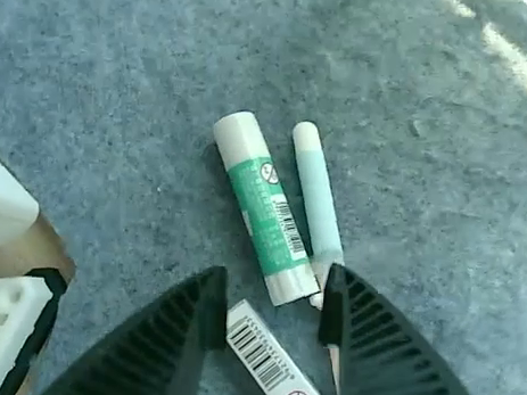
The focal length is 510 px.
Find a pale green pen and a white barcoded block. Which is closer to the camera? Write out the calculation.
Pale green pen: pixel (313, 197), depth ≈ 21.4 cm
White barcoded block: pixel (273, 372), depth ≈ 19.2 cm
Comparison: 19.2 < 21.4
Closer to the camera: white barcoded block
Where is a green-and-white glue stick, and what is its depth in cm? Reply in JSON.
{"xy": [261, 202], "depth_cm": 20.5}
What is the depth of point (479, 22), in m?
0.239
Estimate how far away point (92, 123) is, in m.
0.233
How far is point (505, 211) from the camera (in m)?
0.218
